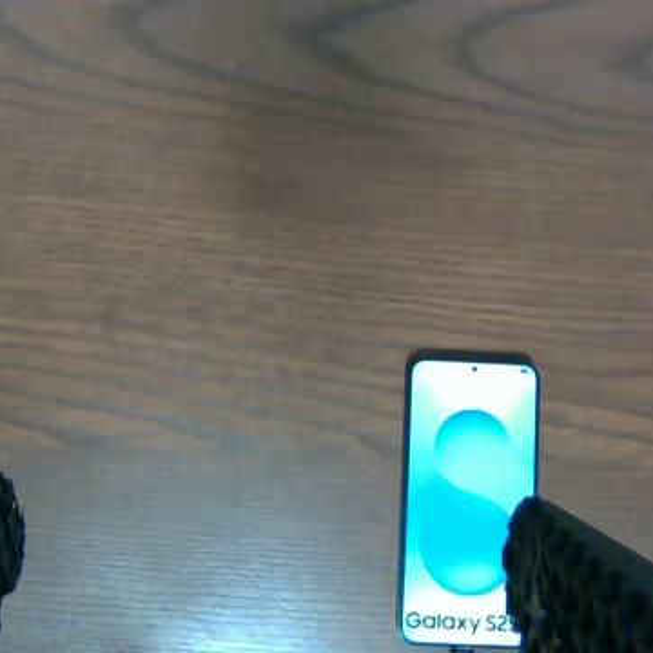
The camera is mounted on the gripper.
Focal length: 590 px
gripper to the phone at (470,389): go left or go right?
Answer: Right, I think.
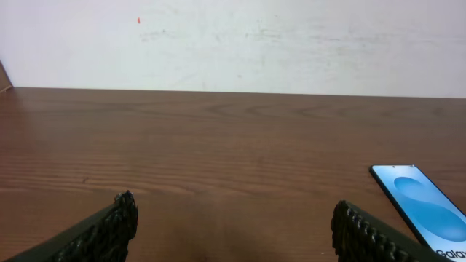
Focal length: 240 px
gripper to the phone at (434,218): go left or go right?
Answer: Right, I think.
